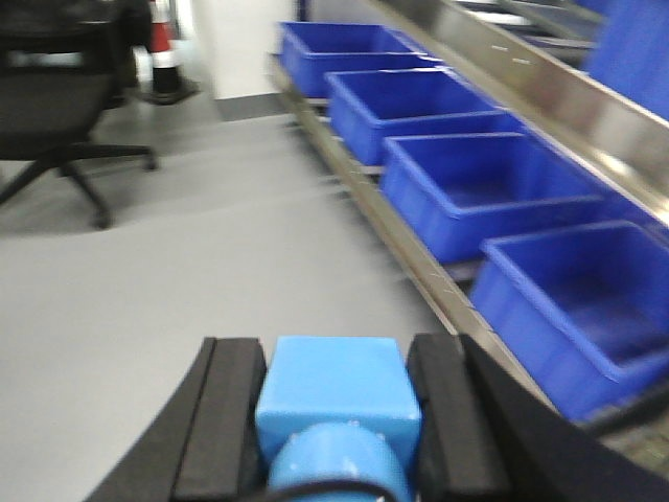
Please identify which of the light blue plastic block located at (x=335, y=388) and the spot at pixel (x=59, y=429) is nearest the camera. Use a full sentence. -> For the light blue plastic block located at (x=335, y=388) versus the spot at pixel (x=59, y=429), closer to the camera is the light blue plastic block located at (x=335, y=388).
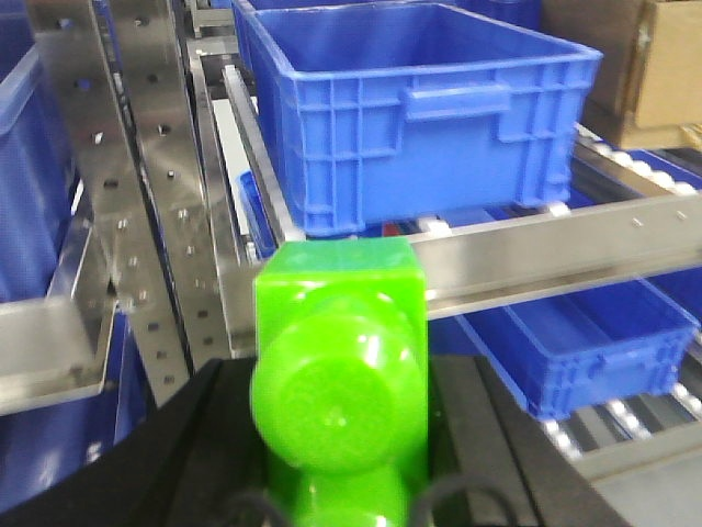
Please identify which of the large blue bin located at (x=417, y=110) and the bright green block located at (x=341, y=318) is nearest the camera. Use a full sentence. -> For the large blue bin located at (x=417, y=110) versus the bright green block located at (x=341, y=318), closer to the camera is the bright green block.
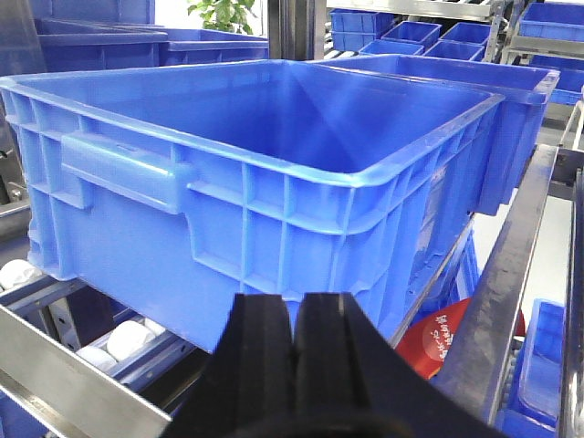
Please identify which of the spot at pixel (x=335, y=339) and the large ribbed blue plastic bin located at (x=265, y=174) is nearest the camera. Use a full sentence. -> For the spot at pixel (x=335, y=339) versus the large ribbed blue plastic bin located at (x=265, y=174), closer to the camera is the spot at pixel (x=335, y=339).
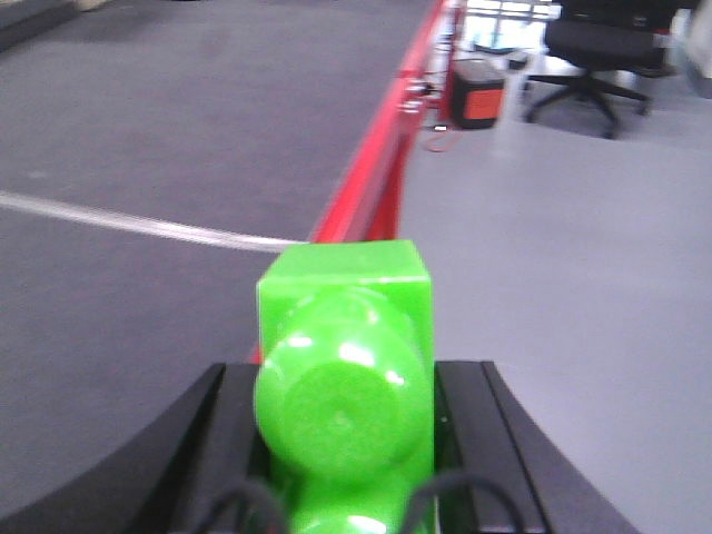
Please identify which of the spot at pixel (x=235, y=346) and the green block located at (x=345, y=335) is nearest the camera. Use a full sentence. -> For the spot at pixel (x=235, y=346) versus the green block located at (x=345, y=335), closer to the camera is the green block located at (x=345, y=335).
